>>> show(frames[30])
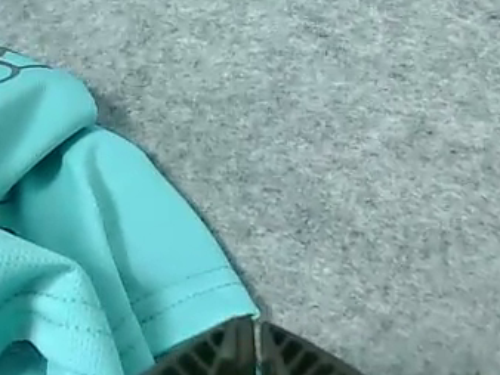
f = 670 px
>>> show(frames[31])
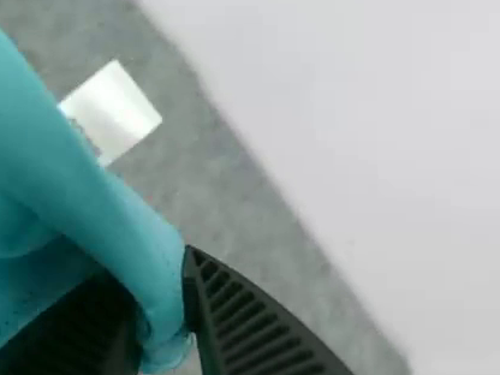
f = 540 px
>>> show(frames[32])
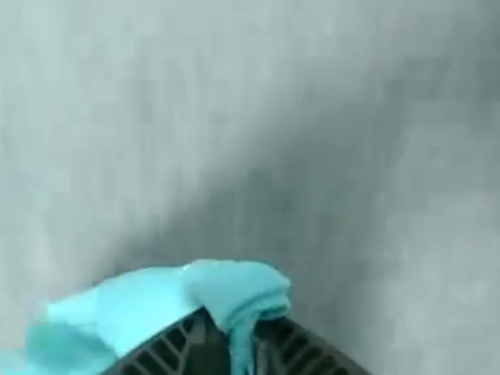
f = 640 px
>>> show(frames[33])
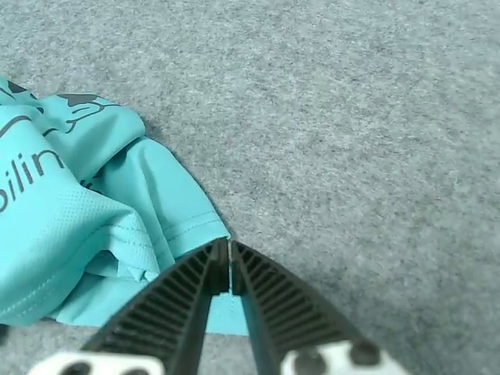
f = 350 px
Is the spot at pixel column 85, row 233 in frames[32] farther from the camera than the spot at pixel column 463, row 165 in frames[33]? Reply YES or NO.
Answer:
YES
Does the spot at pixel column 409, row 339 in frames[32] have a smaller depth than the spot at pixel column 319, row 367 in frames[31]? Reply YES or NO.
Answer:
NO
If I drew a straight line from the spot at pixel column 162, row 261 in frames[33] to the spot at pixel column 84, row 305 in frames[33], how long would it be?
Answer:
approximately 1.7 inches
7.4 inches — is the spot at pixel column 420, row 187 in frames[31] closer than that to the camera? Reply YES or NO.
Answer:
NO
